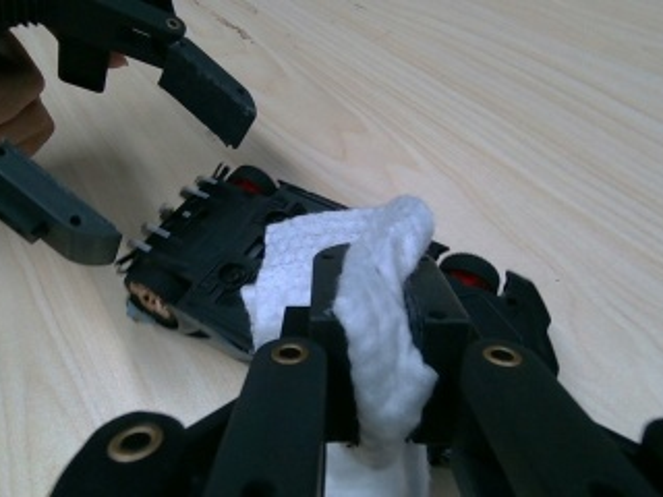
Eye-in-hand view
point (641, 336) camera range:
15.8 cm.
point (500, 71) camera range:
25.9 cm.
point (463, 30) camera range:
29.1 cm.
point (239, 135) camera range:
18.6 cm.
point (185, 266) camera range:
15.7 cm.
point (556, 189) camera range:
20.2 cm.
